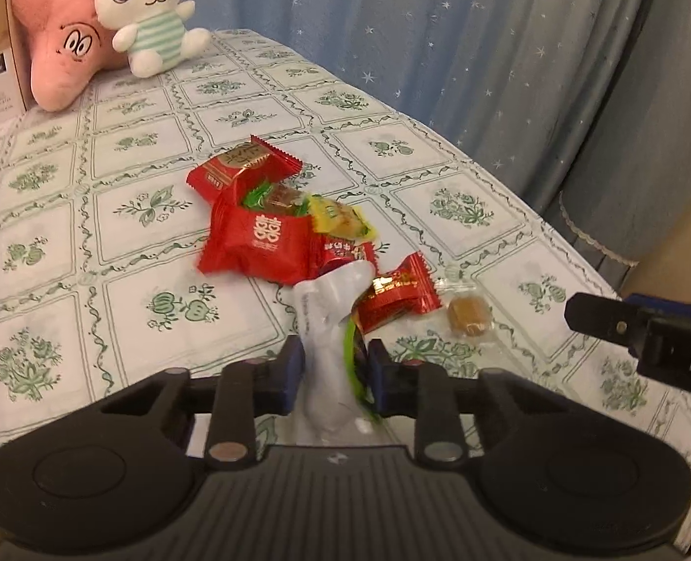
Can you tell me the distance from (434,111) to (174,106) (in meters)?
0.792

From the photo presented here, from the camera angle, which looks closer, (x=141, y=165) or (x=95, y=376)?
(x=95, y=376)

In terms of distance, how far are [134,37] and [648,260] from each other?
1.407m

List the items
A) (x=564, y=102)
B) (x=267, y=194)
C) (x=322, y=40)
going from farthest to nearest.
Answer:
(x=564, y=102)
(x=322, y=40)
(x=267, y=194)

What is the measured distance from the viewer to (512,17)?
0.691 meters

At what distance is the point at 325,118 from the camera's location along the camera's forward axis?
320 mm

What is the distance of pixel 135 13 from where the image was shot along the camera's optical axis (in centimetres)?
28.5

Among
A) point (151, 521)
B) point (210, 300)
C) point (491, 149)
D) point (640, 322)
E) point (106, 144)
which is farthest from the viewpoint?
point (491, 149)

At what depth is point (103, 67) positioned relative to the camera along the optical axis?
0.350 meters

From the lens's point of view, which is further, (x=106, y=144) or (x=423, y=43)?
(x=423, y=43)

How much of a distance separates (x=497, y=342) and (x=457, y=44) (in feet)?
2.799

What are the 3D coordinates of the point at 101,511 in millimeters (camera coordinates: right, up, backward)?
(-38, -37, -40)

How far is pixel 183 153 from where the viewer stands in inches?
10.22

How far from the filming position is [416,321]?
19.8 cm

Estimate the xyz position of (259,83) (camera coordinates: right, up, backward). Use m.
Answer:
(-0.096, 0.218, -0.359)

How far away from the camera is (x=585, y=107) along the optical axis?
0.842 m

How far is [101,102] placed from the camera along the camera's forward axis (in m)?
0.306

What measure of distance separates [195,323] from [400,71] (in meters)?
0.768

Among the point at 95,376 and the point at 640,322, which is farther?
the point at 95,376

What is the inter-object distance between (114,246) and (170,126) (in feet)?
0.483

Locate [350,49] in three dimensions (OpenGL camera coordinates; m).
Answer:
(0.014, 0.498, -0.683)

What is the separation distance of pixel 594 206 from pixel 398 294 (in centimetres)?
103.7

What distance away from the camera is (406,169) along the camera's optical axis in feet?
0.952
